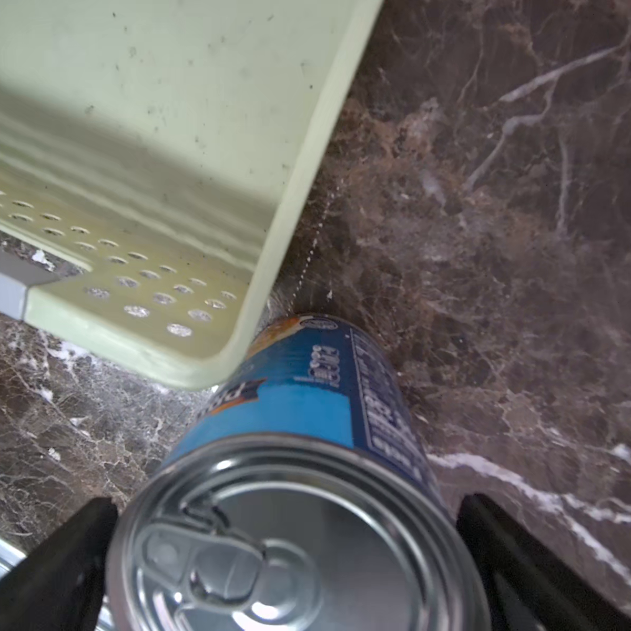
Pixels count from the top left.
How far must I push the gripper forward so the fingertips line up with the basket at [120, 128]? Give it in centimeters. Around 12.9 cm to go.
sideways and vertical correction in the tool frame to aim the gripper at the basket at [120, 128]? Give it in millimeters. The gripper should go 81 mm to the left and 87 mm up.
